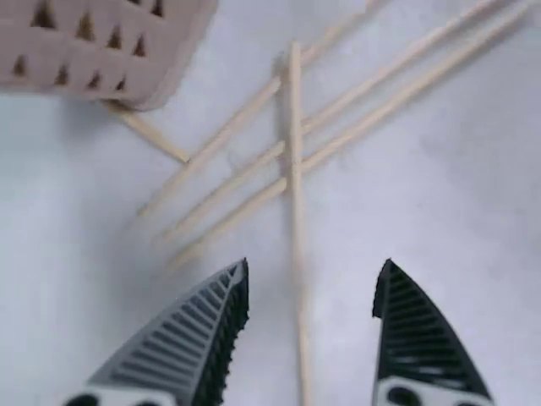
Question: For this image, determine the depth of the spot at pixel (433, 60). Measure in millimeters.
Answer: 144

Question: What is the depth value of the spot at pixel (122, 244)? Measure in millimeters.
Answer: 179

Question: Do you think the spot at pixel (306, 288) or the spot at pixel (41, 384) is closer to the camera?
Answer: spot at pixel (306, 288)

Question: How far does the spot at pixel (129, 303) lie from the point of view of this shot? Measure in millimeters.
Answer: 188

